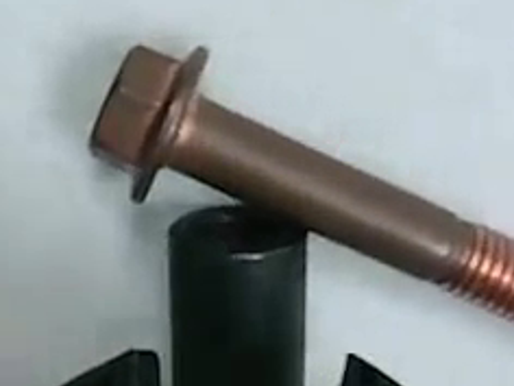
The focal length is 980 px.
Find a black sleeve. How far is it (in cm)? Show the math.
Pixel: (236, 345)
Edges: (170, 347), (303, 347)
Apparent span = 303 − 170 = 133 px
True span ≈ 1.8 cm
Distance = focal length × true span ÷ apparent span = 980 × 1.8 ÷ 133 = 13.3 cm
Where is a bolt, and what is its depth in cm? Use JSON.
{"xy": [364, 223], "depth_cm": 12.1}
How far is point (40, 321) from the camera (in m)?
0.14
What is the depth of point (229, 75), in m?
0.12
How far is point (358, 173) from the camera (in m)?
0.12
